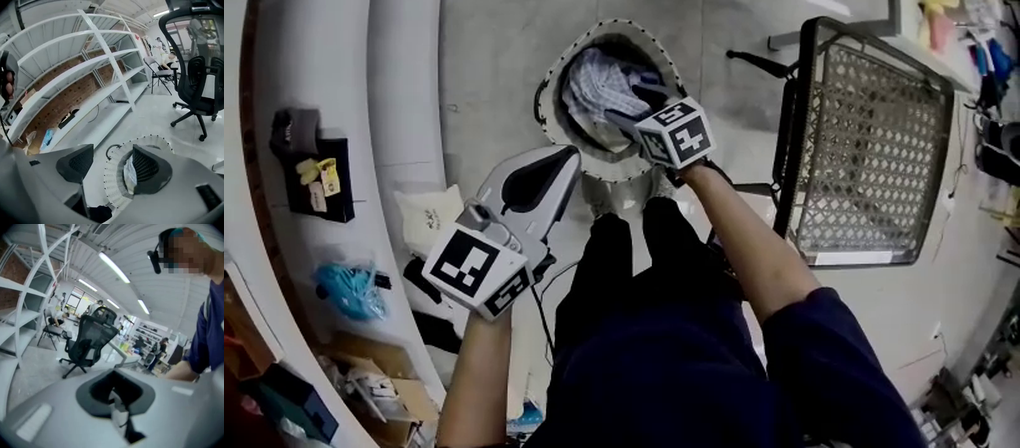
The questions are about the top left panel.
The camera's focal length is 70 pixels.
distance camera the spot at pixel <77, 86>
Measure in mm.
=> Maybe 1107 mm.
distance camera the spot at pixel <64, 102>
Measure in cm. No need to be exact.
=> The spot at pixel <64, 102> sits about 102 cm away.
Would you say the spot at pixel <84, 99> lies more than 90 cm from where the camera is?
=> yes
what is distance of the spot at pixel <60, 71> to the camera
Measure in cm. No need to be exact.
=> The spot at pixel <60, 71> sits about 87 cm away.
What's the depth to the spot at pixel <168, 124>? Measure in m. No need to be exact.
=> 0.67 m from the camera.
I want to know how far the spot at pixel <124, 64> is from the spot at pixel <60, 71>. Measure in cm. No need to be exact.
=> My estimate is 157 cm.
